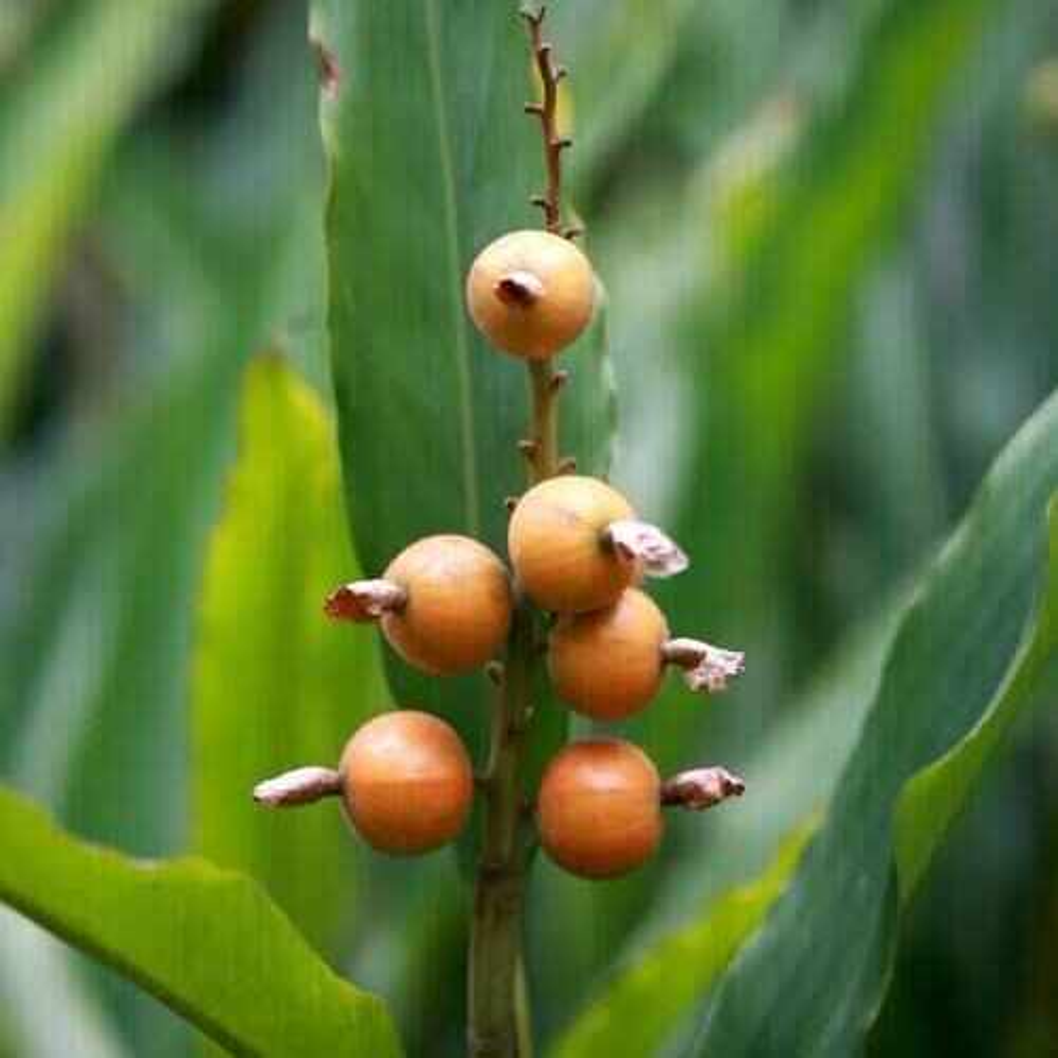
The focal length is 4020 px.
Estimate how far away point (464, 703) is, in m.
0.40
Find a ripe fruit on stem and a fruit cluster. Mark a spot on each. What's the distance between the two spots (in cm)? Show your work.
Ripe fruit on stem: pixel (390, 783), depth ≈ 36.4 cm
Fruit cluster: pixel (479, 612), depth ≈ 36.3 cm
Difference in the image plane ≈ 1.7 cm
Depth difference = 36.4 - 36.3 = 0.1 cm
Straight-line distance = sqrt(difference in the image plane^2 + depth difference^2) = sqrt(1.7^2 + 0.1^2) = 1.7 cm
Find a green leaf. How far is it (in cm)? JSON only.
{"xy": [278, 654], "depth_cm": 50.5}
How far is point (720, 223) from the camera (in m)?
0.64
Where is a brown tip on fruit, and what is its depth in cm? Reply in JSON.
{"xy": [299, 788], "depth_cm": 36.4}
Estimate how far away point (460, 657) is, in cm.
36.4
